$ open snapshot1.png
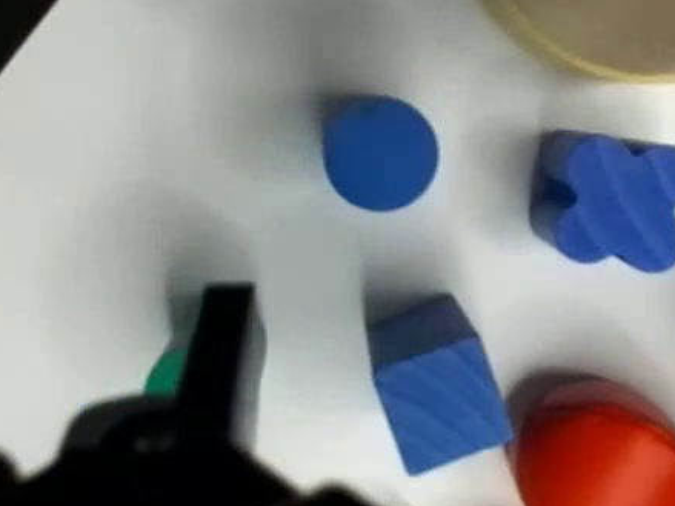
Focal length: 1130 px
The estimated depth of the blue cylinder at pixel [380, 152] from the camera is 0.28 m.
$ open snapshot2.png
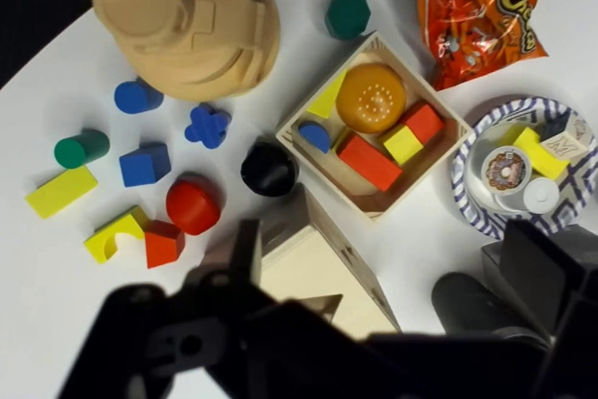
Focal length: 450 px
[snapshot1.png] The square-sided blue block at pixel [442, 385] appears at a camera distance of 0.29 m.
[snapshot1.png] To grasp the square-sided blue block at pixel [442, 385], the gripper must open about 0.03 m.
